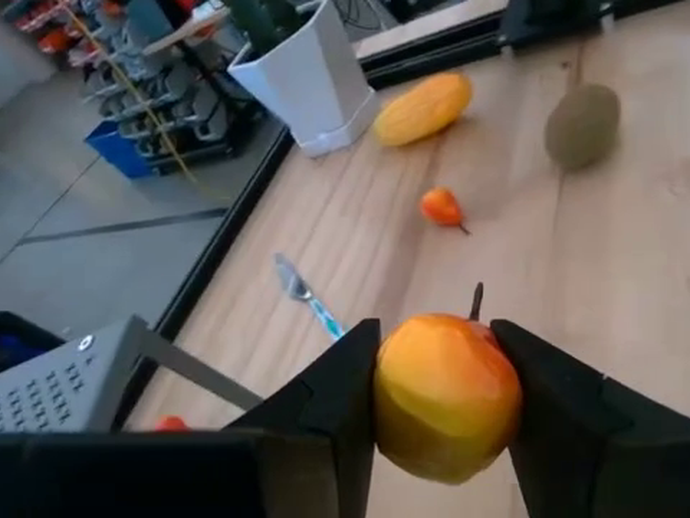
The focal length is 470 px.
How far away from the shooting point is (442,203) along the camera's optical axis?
1.290 feet

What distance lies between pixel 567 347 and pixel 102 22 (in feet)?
9.494

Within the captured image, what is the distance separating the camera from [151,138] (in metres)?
3.220

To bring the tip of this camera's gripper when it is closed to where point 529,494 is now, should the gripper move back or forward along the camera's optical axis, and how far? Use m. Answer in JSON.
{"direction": "back", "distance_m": 0.029}

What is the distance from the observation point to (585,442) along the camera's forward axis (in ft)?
0.194

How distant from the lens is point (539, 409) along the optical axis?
0.239 feet

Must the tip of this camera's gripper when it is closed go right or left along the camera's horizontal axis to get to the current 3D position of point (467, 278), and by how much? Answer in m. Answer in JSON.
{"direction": "right", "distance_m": 0.075}

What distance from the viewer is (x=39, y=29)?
9.510 ft

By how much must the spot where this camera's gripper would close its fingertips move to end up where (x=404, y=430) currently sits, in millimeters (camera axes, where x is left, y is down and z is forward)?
(12, 9, -29)

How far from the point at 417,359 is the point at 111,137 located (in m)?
3.779

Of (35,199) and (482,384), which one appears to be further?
(35,199)

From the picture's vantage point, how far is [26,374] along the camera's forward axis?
295 mm

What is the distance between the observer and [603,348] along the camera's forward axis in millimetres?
266

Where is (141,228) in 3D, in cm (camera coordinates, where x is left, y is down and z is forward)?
(127.3, -19.5, 308.9)

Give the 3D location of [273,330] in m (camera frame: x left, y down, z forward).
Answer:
(0.065, 0.067, 0.448)

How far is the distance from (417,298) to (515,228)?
97 mm

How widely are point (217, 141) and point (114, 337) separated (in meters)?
2.904

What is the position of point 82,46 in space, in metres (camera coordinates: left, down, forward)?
(1.516, -1.235, 2.878)

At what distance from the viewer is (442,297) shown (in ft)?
1.180

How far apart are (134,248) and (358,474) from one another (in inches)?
122.86

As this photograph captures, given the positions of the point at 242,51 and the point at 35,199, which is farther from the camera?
the point at 35,199

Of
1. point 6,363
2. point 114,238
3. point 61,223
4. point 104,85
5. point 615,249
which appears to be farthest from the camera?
point 61,223

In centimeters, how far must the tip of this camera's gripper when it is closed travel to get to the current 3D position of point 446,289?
26.1

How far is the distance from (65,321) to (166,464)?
318.1 centimetres

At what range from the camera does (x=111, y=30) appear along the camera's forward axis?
2521 millimetres

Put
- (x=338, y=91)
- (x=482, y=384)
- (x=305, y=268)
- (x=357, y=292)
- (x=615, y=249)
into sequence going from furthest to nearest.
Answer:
(x=338, y=91) → (x=305, y=268) → (x=357, y=292) → (x=615, y=249) → (x=482, y=384)

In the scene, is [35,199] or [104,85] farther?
[35,199]
